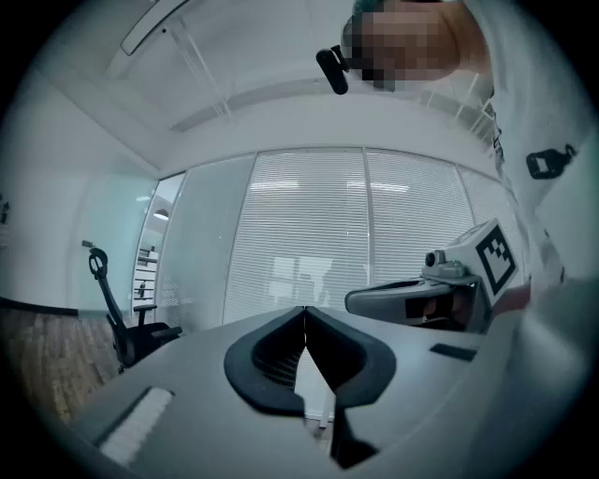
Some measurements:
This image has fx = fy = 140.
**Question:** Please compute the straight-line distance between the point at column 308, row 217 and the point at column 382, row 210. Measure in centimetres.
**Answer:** 58.0 centimetres

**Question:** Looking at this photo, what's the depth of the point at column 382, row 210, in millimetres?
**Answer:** 996 millimetres

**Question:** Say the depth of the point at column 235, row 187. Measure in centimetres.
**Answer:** 132.7 centimetres

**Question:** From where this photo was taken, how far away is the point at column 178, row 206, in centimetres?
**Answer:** 146.5 centimetres

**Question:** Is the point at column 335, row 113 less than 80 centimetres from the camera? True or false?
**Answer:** False

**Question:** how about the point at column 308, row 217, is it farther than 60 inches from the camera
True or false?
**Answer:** False

